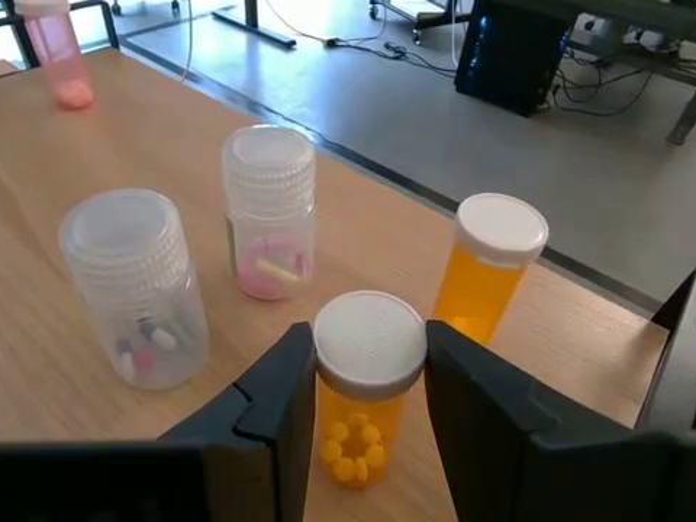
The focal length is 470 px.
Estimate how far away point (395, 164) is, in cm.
202.4
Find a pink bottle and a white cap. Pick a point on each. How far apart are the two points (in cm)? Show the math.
Pink bottle: pixel (55, 63), depth ≈ 26.8 cm
White cap: pixel (369, 328), depth ≈ 10.4 cm
Difference in the image plane ≈ 21.2 cm
Depth difference = 26.8 − 10.4 = 16.4 cm
Straight-line distance = √(difference in the image plane² + depth difference²) = √(21.2² + 16.4²) = 26.8 cm
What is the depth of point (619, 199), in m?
1.929
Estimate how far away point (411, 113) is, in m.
2.361
